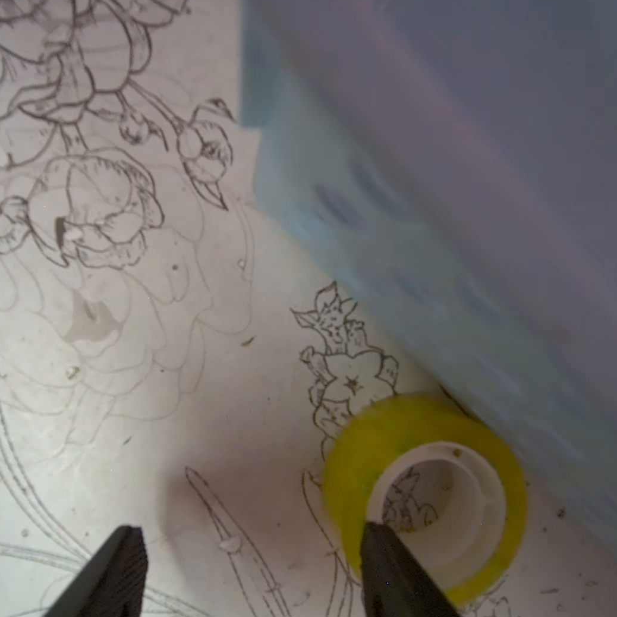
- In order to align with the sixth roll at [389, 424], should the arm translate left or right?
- right
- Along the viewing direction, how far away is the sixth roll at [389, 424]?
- 0.107 meters
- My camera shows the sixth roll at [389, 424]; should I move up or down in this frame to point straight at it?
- up
